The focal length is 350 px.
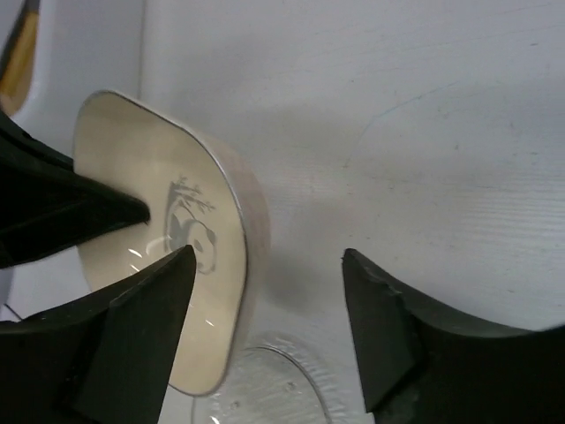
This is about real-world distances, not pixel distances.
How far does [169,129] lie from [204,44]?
259mm

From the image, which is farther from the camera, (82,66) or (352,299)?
(82,66)

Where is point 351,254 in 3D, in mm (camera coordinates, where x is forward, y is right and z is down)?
(135, 27, 15)

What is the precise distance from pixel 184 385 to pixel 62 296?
0.477 meters

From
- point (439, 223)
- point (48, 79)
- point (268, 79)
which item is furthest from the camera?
point (48, 79)

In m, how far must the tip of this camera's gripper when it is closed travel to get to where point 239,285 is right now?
0.040

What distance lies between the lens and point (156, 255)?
8.95 inches

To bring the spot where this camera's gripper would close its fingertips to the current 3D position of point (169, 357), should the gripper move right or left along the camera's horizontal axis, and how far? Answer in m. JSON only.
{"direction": "left", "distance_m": 0.032}

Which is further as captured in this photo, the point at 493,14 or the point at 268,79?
the point at 268,79

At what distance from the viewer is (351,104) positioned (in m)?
0.264

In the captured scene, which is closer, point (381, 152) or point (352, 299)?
point (352, 299)

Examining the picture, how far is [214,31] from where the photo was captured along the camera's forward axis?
38.2 cm

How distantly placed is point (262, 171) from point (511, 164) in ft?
0.621

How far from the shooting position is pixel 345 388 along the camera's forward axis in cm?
23.9

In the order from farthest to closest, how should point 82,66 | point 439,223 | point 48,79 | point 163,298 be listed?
point 82,66 > point 48,79 > point 439,223 > point 163,298

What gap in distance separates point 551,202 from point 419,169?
0.241ft

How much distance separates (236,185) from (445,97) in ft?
0.540

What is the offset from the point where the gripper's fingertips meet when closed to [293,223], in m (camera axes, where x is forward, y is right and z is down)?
(0.133, 0.015, -0.012)

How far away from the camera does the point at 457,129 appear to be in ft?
0.706

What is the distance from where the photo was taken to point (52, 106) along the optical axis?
36.6cm

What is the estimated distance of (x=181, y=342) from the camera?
201 mm

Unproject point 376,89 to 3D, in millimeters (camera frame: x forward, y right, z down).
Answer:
(253, 69, -94)

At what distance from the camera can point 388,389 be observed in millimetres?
86

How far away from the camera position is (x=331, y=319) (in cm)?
25.2

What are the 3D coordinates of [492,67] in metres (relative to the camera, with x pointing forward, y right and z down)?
(0.207, 0.127, -0.091)

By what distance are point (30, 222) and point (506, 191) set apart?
0.276 meters

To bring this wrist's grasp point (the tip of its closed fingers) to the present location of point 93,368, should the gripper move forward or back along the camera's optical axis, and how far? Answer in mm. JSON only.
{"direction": "back", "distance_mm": 81}
